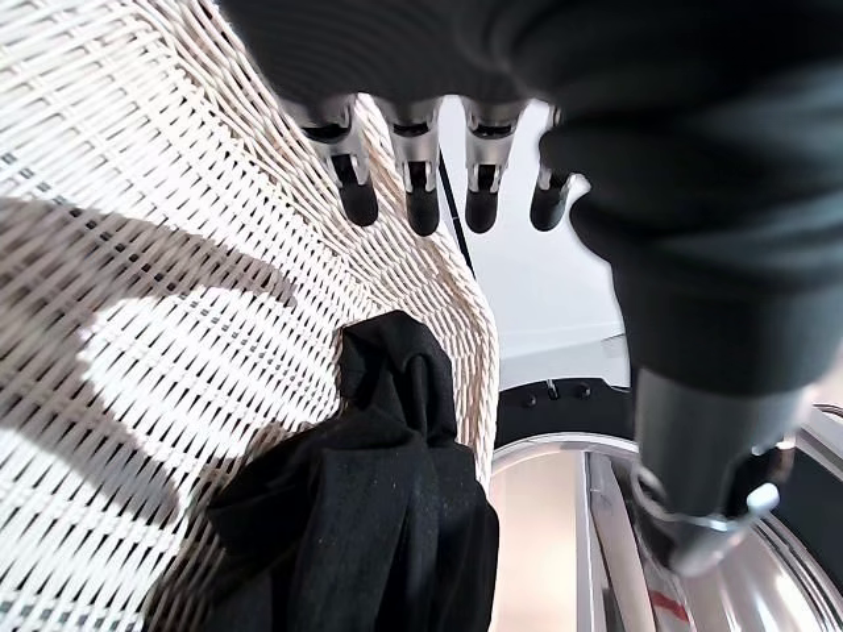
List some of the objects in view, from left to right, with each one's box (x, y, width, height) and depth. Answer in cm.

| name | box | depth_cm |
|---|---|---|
| white wicker basket | [0, 0, 498, 631] | 17.9 |
| black cloth | [205, 312, 293, 320] | 13.8 |

